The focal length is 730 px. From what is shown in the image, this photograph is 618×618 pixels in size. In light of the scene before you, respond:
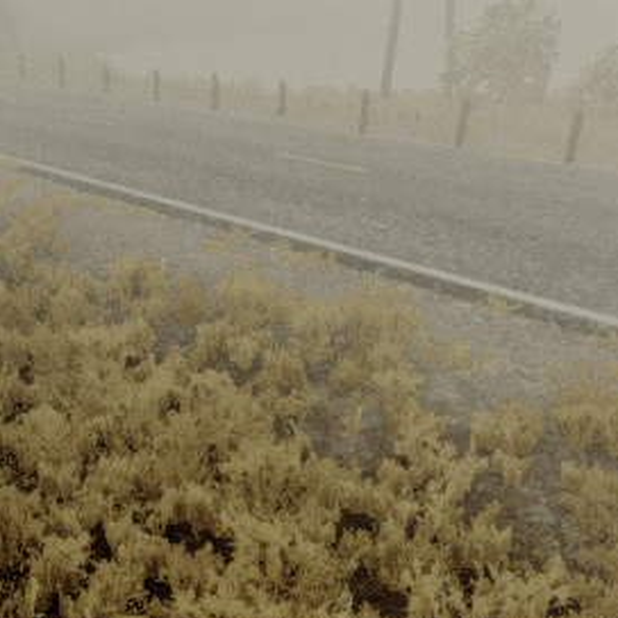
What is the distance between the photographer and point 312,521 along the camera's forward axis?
5.02 metres

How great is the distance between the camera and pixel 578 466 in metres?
6.26

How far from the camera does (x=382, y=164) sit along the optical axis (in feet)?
48.3

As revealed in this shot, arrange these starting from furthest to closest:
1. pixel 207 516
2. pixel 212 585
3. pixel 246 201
pixel 246 201, pixel 207 516, pixel 212 585

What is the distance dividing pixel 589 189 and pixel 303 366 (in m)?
8.48

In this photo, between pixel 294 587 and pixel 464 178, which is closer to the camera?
pixel 294 587

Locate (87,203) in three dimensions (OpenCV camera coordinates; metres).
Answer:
(-3.92, -1.85, 12.41)

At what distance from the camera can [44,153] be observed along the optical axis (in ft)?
50.1

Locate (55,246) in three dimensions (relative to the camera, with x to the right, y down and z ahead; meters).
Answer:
(-3.67, -0.90, 10.07)

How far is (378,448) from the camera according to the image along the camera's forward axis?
6365 mm

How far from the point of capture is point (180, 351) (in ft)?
25.4

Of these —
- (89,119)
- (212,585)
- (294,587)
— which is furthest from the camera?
(89,119)

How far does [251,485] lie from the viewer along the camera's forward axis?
17.7ft

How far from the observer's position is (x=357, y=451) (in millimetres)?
6344

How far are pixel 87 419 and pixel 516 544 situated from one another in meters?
3.48

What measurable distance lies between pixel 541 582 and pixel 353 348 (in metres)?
3.83

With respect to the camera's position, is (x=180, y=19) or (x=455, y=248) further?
(x=180, y=19)

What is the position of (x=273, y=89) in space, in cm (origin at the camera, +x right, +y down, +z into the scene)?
(-157, -833, 2870)

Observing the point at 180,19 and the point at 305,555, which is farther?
the point at 180,19
